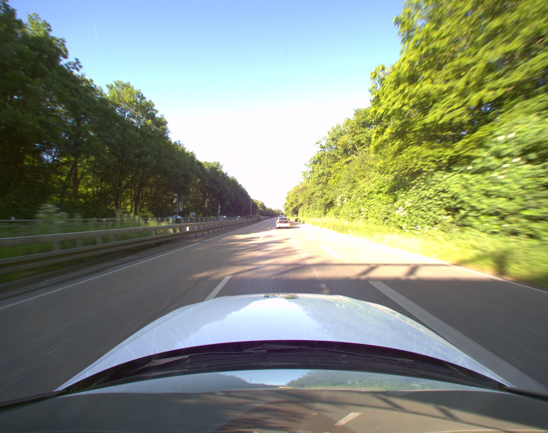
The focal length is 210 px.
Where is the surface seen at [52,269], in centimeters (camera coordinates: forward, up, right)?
(526, -138, -577)

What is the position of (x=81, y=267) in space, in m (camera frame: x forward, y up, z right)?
(5.84, -1.47, -5.61)

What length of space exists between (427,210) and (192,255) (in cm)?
1165

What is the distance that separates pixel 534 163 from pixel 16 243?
46.6ft

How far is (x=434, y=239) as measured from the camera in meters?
8.25

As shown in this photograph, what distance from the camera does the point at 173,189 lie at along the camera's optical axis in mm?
42890

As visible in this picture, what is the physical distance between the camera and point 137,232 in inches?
333

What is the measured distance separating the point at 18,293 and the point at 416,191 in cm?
1459

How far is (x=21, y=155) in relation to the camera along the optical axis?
18084 mm

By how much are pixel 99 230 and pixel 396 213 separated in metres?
15.1

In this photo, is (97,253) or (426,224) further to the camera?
(426,224)

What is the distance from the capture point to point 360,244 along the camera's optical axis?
10.9 m

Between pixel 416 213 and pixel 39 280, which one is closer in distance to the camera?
pixel 39 280

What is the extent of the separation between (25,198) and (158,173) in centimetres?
1618

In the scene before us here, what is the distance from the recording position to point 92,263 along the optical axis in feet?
20.5

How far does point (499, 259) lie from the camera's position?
5.37 metres

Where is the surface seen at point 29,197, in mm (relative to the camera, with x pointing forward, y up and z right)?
(19275, 1624, -23383)

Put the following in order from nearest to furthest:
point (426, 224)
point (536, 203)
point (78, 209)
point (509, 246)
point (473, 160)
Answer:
point (509, 246), point (536, 203), point (473, 160), point (426, 224), point (78, 209)

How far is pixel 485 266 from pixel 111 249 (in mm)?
11286

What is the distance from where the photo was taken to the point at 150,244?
9.83 m

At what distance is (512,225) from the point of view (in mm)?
6263

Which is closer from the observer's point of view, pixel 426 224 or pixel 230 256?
pixel 230 256

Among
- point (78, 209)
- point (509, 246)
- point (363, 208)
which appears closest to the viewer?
point (509, 246)
